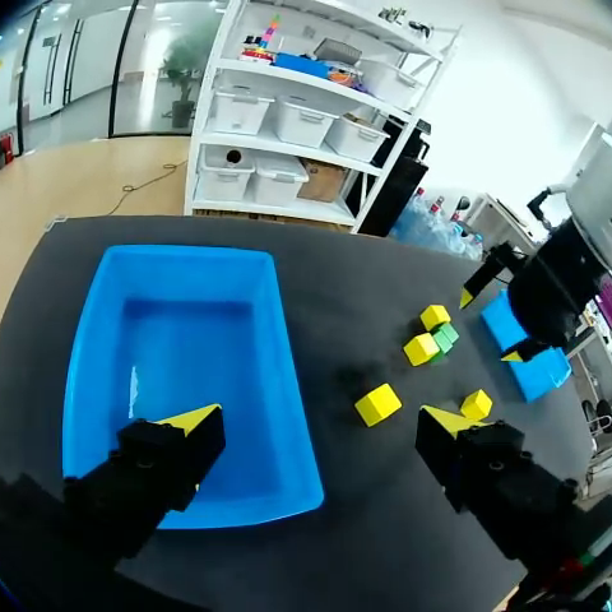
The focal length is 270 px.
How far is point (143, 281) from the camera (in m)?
0.231
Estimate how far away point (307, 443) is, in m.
0.157
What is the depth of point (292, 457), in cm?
16.9
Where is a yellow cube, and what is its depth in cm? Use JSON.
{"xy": [379, 402], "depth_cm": 24.9}
